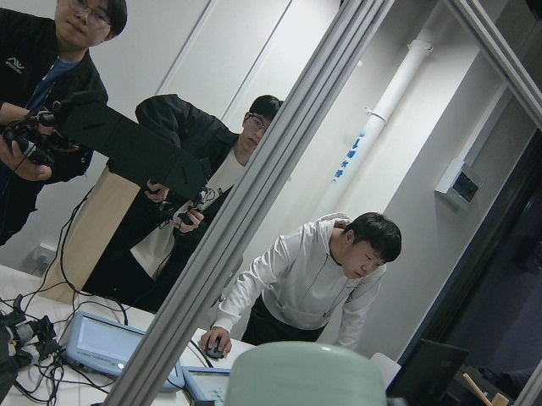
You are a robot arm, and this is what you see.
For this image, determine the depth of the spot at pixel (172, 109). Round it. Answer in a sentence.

The estimated depth of the spot at pixel (172, 109) from the camera is 1.4 meters.

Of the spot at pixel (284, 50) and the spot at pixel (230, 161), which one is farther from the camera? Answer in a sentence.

Comparing the spot at pixel (230, 161) with the spot at pixel (284, 50), the object at greater depth is the spot at pixel (284, 50).

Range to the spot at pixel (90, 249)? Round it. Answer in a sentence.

Seen from the camera, the spot at pixel (90, 249) lies at a depth of 1.1 meters.

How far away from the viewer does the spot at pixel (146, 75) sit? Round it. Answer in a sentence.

The distance from the camera to the spot at pixel (146, 75) is 2.2 meters.

